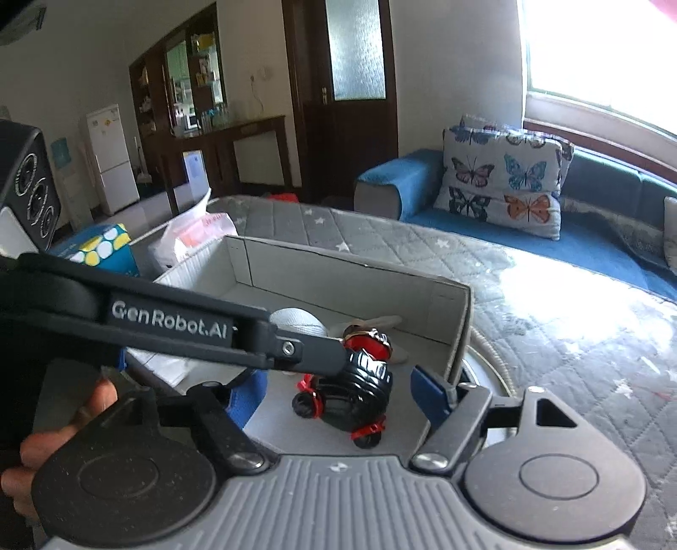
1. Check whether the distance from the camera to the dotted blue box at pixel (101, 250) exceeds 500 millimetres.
No.
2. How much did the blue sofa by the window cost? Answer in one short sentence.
I can't tell the sofa's price from a photo.
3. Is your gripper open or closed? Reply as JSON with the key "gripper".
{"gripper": "open"}
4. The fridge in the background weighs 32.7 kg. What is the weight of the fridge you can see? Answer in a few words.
32.7 kg
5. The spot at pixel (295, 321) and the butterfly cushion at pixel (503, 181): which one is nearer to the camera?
The spot at pixel (295, 321).
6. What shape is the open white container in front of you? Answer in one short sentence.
It is rectangular.
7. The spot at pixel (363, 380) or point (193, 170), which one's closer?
The spot at pixel (363, 380).
